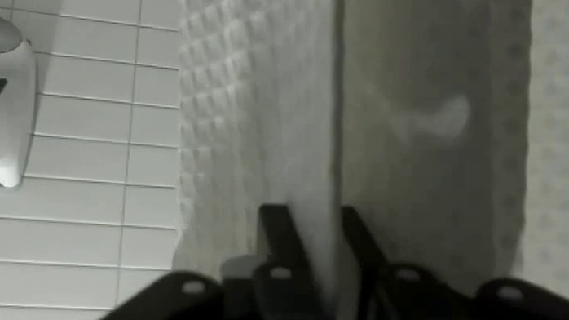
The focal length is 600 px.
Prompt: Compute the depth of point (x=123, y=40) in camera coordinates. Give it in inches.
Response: In this image, the depth of point (x=123, y=40) is roughly 43.4 inches.

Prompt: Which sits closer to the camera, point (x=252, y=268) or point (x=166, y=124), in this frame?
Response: In this photo, of point (x=252, y=268) and point (x=166, y=124), the one closer to the camera is point (x=252, y=268).

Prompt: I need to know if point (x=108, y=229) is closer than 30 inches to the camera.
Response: No.

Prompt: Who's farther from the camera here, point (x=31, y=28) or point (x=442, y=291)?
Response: Between point (x=31, y=28) and point (x=442, y=291), the one lying at greater depth is point (x=31, y=28).

